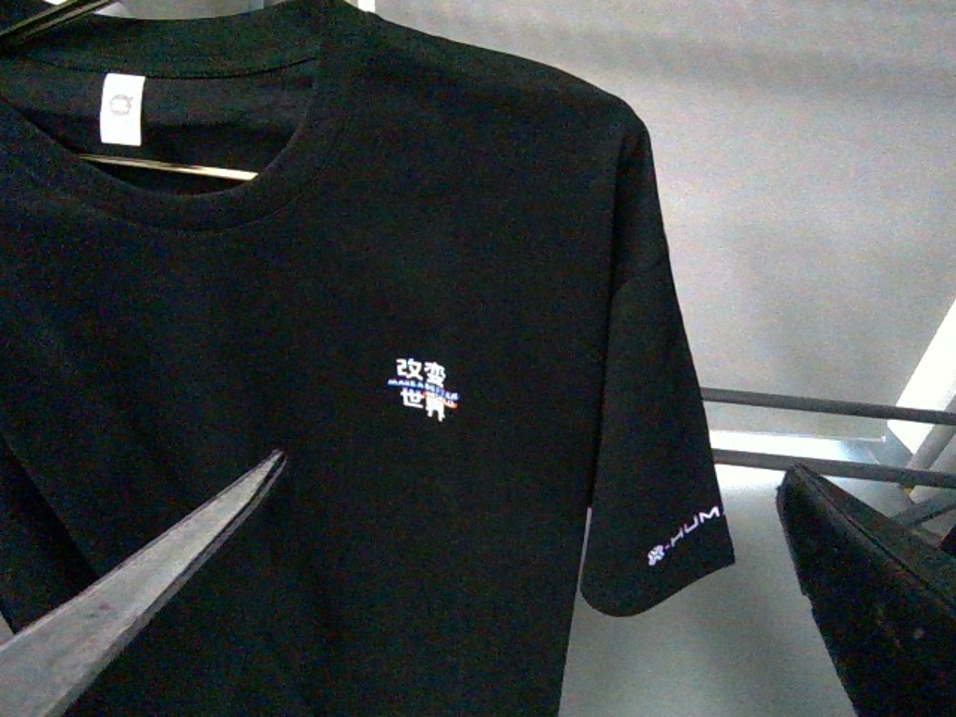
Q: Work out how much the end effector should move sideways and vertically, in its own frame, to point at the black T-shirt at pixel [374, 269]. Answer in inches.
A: 2.4 in left, 1.5 in down
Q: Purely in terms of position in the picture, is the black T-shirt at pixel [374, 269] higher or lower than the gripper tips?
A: higher
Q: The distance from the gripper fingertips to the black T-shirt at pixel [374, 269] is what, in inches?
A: roughly 8.3 in
